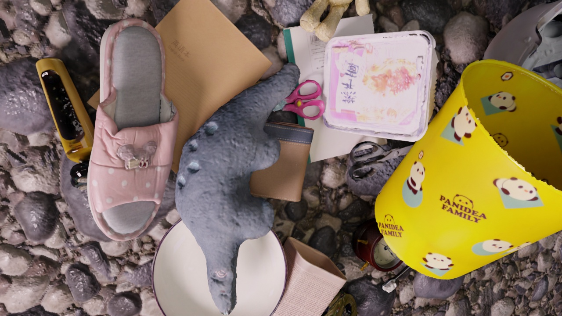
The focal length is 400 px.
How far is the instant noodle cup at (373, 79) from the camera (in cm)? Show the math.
Edges: (323, 86), (434, 86)
True span ≈ 15.5 cm
Apparent span = 434 − 323 = 111 px
Distance from the camera = focal length × true span ÷ apparent span = 400 × 15.5 ÷ 111 = 55.9 cm
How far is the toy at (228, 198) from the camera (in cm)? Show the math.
Edges: (268, 77), (227, 314)
True span ≈ 32.5 cm
Apparent span = √((268 − 227)² + (314 − 77)²) = 241 px
Distance from the camera = focal length × true span ÷ apparent span = 400 × 32.5 ÷ 241 = 53.9 cm
